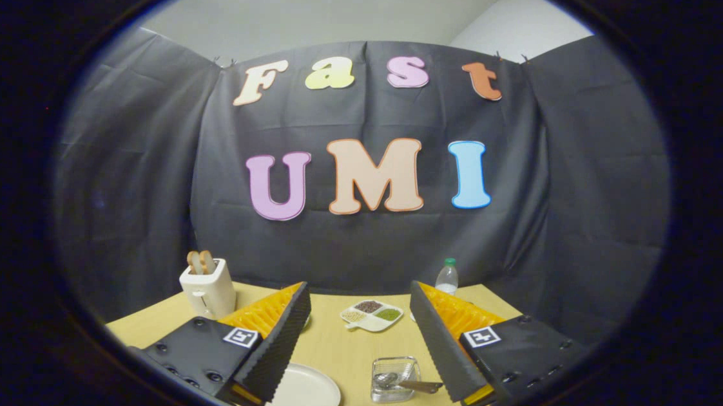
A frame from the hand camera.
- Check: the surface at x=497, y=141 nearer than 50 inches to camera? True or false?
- true
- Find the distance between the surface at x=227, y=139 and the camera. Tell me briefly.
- I'd say 34.4 inches.
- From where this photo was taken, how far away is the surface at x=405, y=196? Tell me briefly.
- Close to 32.0 inches.
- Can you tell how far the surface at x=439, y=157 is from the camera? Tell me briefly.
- That's 32.1 inches.
